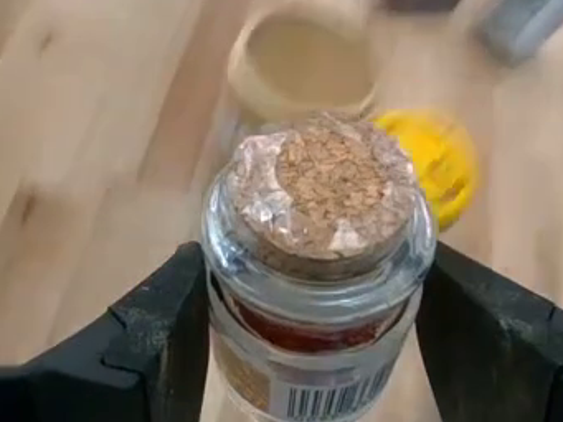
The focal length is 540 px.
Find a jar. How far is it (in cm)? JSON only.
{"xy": [317, 220], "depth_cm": 8.0}
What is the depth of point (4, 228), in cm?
26.8
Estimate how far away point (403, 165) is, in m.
0.087
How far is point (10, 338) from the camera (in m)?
0.247
